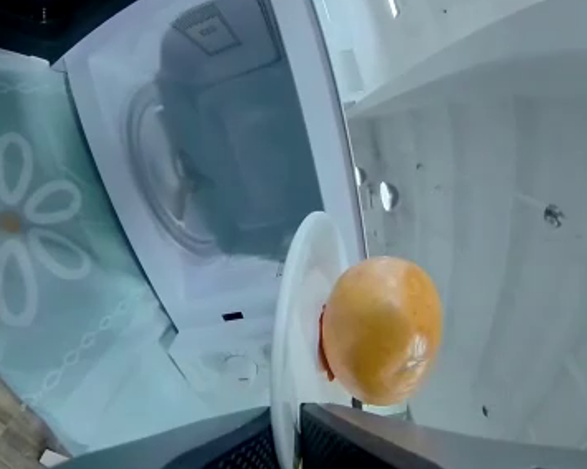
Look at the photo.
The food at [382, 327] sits 0.12 m from the camera.
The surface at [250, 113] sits 0.43 m from the camera.
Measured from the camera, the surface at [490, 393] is 3.00 m away.
